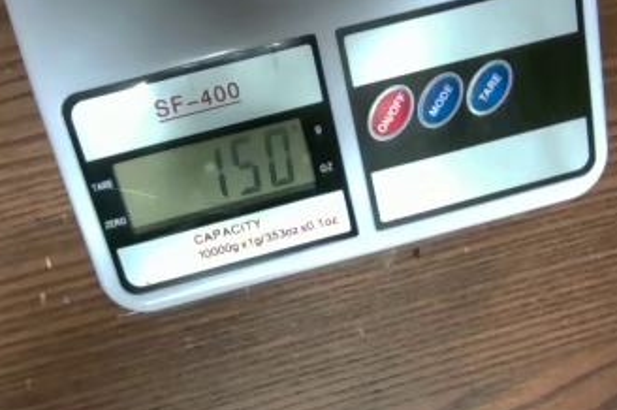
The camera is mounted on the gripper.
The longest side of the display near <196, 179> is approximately 2.0 inches.
